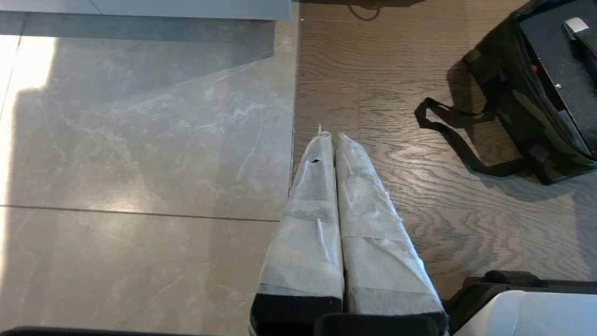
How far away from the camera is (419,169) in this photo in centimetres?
66.9

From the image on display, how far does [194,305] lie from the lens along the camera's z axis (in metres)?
0.62

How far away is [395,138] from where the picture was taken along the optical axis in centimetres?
68.2

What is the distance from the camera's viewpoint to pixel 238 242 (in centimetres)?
64.5

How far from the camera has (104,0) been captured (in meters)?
0.59

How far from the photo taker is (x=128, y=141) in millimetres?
693

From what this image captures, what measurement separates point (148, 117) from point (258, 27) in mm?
299

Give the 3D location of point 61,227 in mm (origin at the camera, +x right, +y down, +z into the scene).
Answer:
(-450, 114, 663)

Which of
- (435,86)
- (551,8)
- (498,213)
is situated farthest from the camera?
(435,86)

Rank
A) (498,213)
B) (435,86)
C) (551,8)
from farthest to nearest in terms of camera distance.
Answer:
(435,86)
(498,213)
(551,8)

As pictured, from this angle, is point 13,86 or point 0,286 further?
point 13,86

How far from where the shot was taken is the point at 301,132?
689 millimetres

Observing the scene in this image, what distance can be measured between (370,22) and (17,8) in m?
0.69

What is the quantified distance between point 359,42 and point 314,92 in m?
0.15

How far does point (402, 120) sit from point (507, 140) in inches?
8.19

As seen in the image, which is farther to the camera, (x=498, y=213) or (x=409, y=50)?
(x=409, y=50)

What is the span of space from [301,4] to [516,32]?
42.2cm

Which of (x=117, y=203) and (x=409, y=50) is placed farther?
(x=409, y=50)

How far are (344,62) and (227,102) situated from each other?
0.26 meters

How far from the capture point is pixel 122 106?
70.9 centimetres

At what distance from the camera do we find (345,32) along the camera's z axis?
731 millimetres

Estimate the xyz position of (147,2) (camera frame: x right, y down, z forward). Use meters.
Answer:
(-0.259, -0.285, 0.592)

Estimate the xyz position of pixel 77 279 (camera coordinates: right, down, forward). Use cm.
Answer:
(-40.7, 20.6, 64.2)
